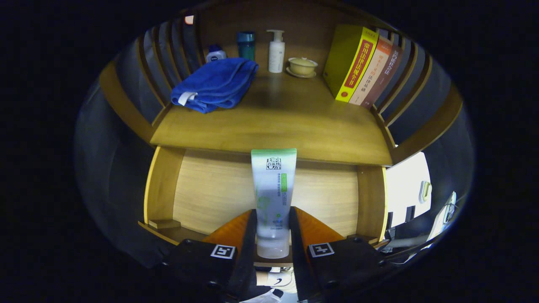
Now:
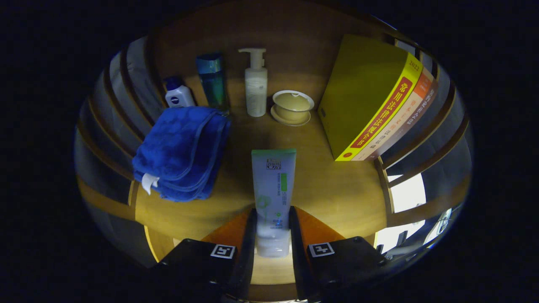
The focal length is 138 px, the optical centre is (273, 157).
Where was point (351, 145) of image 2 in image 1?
[344, 84]
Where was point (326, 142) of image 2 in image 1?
[328, 90]
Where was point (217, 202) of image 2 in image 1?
[241, 112]
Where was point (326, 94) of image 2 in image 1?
[327, 61]
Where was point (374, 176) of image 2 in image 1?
[371, 118]
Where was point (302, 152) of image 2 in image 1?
[309, 92]
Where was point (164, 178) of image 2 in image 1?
[205, 89]
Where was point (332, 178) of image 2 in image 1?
[332, 108]
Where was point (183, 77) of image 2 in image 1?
[221, 46]
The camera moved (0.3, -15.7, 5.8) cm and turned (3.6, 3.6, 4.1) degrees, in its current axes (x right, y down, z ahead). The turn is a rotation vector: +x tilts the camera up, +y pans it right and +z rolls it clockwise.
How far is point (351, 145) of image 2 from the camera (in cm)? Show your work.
Match in image 1: (344, 84)
Lens distortion: too large to triangulate
Estimated depth ~ 19.7 cm
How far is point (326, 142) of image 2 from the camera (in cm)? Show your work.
Match in image 1: (328, 90)
Lens distortion: too large to triangulate
Estimated depth ~ 26.9 cm
